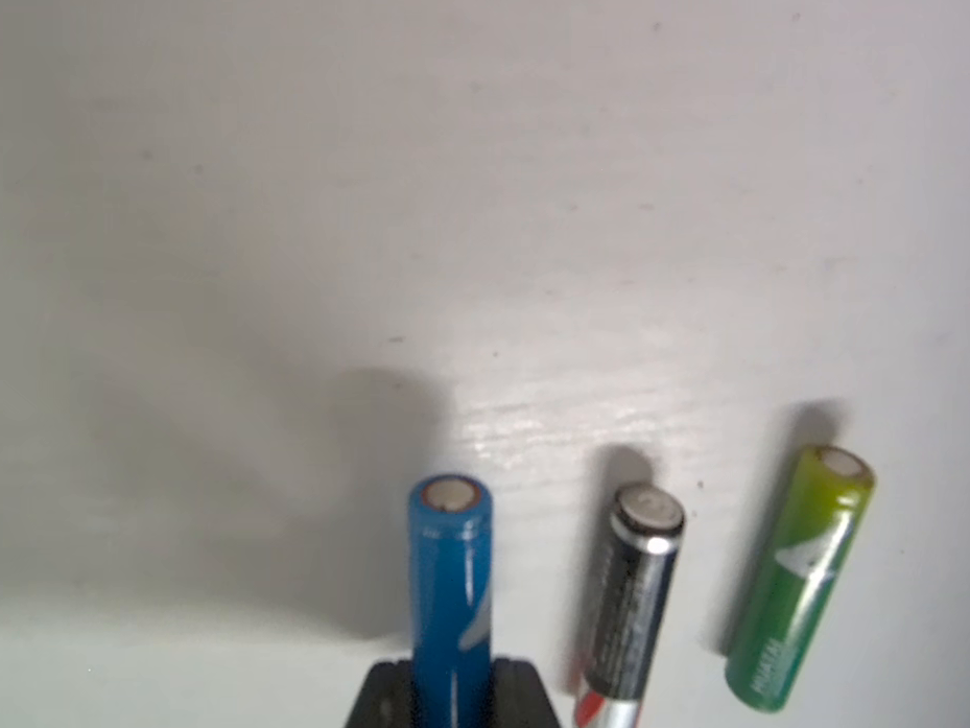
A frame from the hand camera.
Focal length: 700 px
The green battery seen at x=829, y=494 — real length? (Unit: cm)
Estimated 4.4 cm.
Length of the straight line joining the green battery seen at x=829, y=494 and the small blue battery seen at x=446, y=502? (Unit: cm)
My estimate is 5.6 cm.
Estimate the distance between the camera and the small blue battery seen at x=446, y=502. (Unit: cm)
Roughly 8.4 cm.
